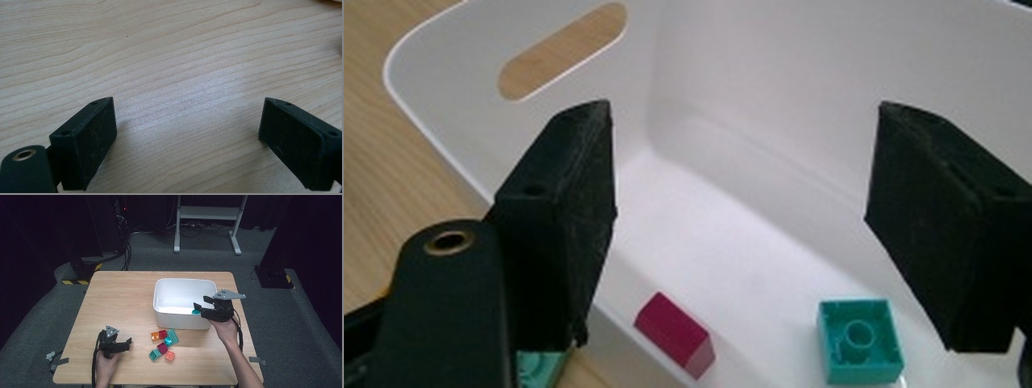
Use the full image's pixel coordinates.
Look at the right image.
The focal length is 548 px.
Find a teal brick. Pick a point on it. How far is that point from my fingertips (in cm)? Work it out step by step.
Where the fingertips would meet: at (742, 157), depth ~ 11.2 cm
Teal brick: at (860, 341), depth ~ 25.2 cm
Ahead = object depth - fingertip depth = 25.2 - 11.2 = 14.0 cm
Right of the fingertips ~ 6.6 cm
Down from the fingertips ~ 9.3 cm
Straight-line distance = sqrt(ahead**2 + right**2 + down**2) = sqrt(14.0**2 + 6.6**2 + 9.3**2) = 18.1 cm
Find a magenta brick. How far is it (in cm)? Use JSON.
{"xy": [674, 331], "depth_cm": 23.8}
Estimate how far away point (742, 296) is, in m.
0.287
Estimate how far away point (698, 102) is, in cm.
36.2
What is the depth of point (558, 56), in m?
0.449
